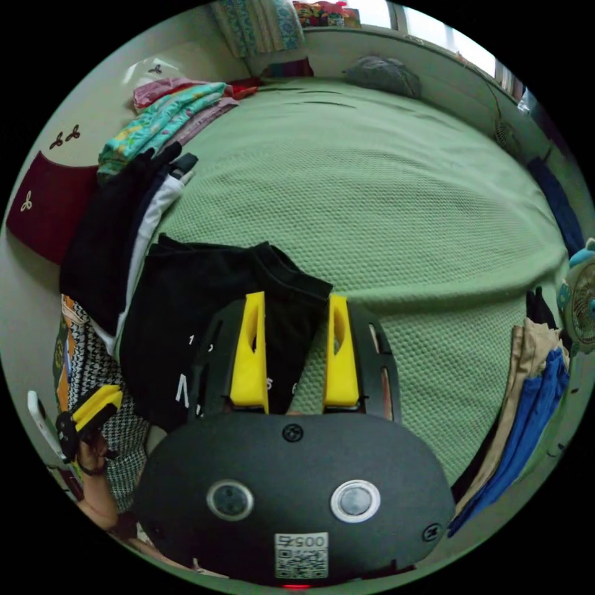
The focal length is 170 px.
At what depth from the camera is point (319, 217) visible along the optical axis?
20.8cm

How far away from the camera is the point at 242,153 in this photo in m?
0.265

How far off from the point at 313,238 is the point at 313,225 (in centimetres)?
2.0

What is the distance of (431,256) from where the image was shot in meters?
0.180

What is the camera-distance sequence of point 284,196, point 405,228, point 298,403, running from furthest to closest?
point 284,196 > point 405,228 > point 298,403

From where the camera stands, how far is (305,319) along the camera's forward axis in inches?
6.77

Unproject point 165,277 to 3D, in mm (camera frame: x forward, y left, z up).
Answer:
(208, 197, 35)

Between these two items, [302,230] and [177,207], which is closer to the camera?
[302,230]

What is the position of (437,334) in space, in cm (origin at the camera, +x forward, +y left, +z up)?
(15.7, -15.5, -3.8)

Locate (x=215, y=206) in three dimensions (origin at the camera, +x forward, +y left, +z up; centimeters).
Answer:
(23.1, 13.3, 14.8)

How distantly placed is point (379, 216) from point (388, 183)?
7.3cm

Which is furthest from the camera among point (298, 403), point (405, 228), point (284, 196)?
point (284, 196)

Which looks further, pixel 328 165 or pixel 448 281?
pixel 328 165

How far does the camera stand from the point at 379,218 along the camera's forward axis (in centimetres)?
20.0

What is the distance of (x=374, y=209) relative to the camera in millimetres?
203

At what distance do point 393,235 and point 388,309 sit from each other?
0.322 feet

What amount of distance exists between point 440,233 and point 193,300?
1.145ft

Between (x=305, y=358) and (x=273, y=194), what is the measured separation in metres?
0.224

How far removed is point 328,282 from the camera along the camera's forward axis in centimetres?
18.5

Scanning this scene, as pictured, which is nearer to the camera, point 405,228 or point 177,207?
point 405,228

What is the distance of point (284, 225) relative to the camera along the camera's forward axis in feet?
0.692

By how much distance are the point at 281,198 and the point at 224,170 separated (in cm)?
15.8

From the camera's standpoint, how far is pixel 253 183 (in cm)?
23.3
